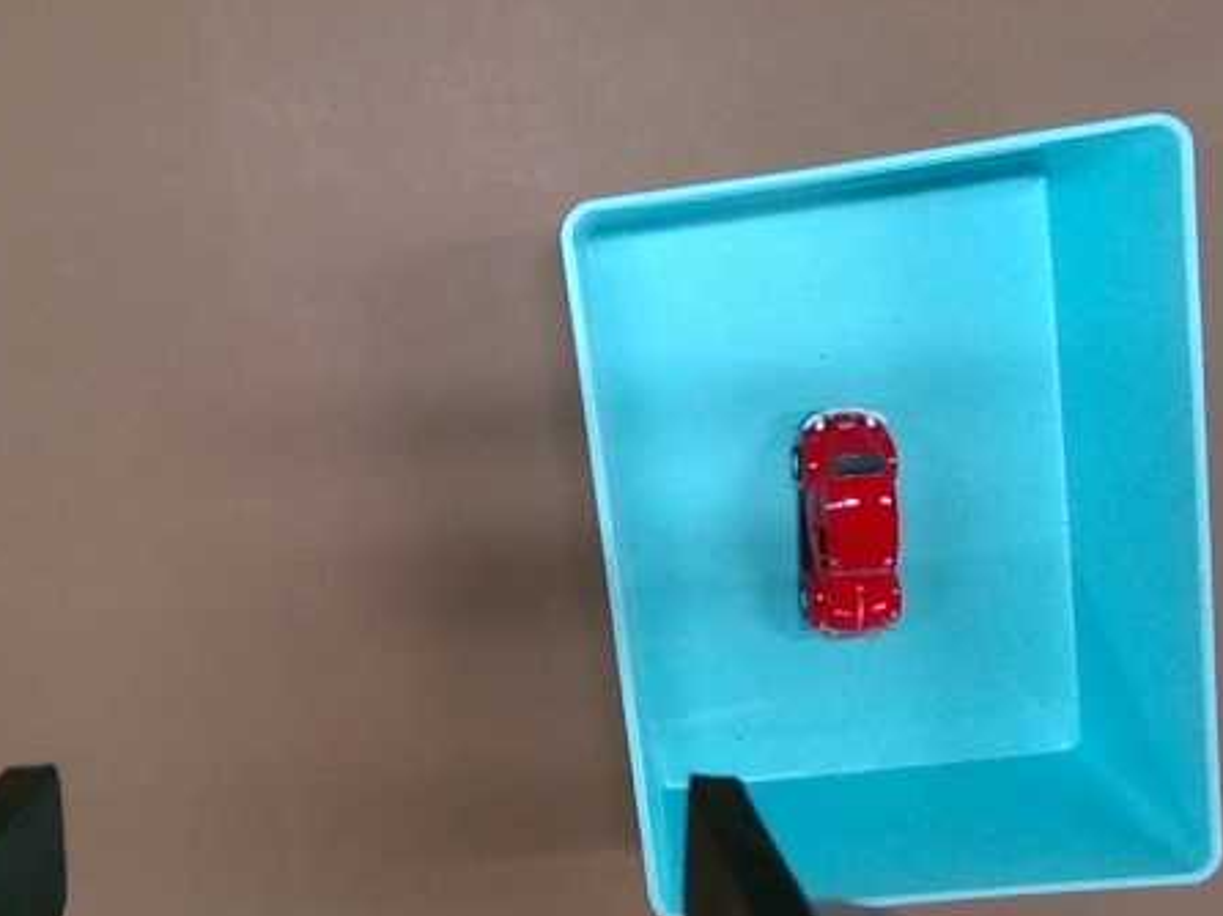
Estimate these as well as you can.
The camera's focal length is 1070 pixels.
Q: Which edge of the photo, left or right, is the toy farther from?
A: Left.
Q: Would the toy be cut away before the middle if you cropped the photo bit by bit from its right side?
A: Yes.
